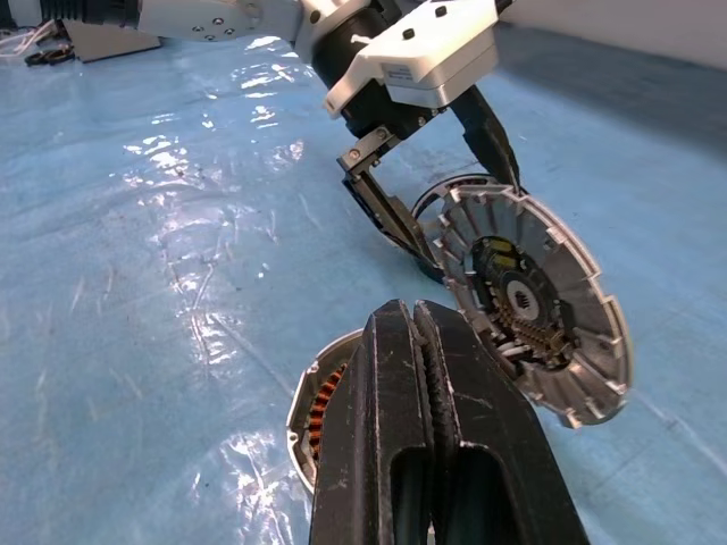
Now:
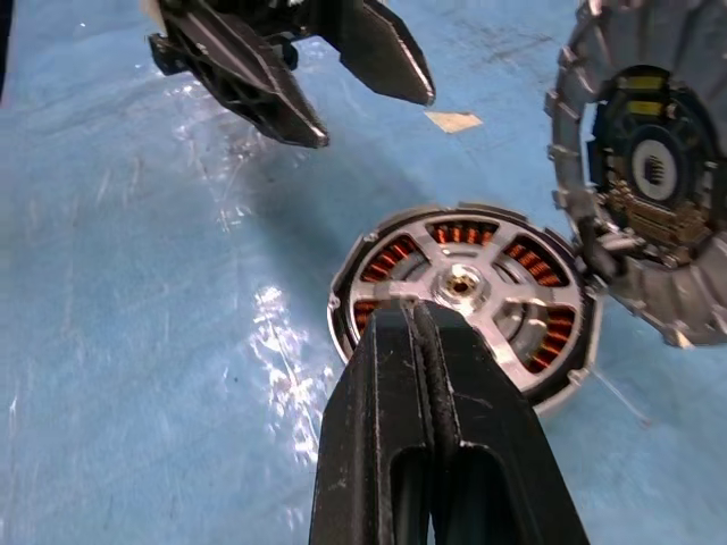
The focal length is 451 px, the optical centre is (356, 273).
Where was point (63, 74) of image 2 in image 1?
[39, 180]
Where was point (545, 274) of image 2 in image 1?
hidden
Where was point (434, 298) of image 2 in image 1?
hidden
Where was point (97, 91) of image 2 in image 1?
[73, 198]
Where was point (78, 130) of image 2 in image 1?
[54, 236]
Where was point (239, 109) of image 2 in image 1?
moved
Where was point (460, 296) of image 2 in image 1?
hidden
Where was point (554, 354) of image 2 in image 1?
hidden
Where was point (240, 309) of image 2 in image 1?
[211, 415]
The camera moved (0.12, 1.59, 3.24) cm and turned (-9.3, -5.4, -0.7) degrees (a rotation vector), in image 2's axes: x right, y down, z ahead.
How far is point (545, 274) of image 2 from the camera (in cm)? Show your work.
In image 1: hidden, so can't triangulate
Depth by eye ~ 16.0 cm
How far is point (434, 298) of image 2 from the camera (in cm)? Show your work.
In image 1: hidden, so can't triangulate
Depth by eye ~ 16.1 cm
